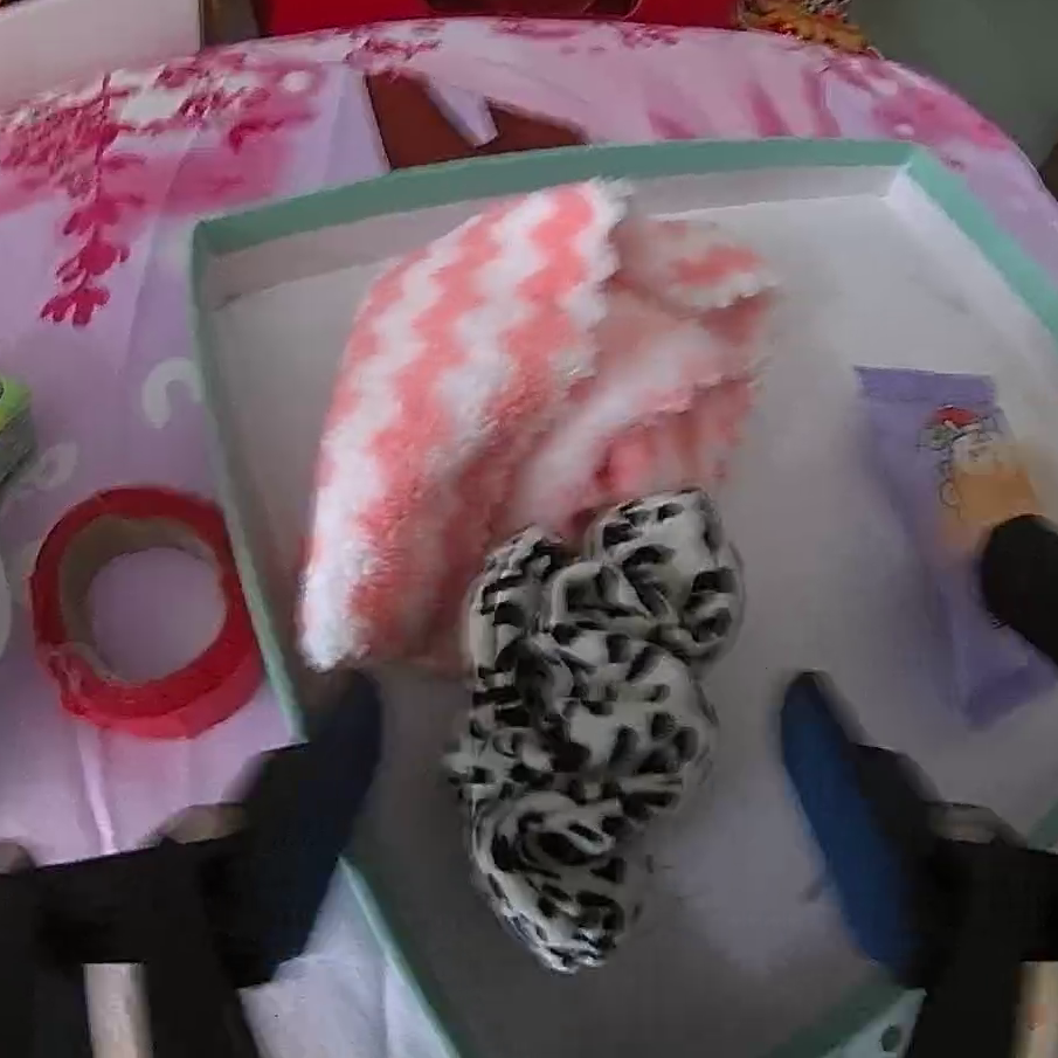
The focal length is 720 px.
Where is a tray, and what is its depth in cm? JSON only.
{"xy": [738, 980], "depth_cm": 12.5}
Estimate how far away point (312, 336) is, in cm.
18.1
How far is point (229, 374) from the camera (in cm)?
17.0
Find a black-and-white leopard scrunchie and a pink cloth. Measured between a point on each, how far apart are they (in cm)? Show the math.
Black-and-white leopard scrunchie: pixel (588, 731), depth ~ 10.9 cm
Pink cloth: pixel (555, 362), depth ~ 12.7 cm
Offset in the image plane ~ 6.1 cm
Depth offset = 12.7 - 10.9 = 1.8 cm
Total distance = sqrt(offset in the image plane**2 + depth offset**2) = sqrt(6.1**2 + 1.8**2) = 6.4 cm
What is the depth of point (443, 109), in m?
0.252
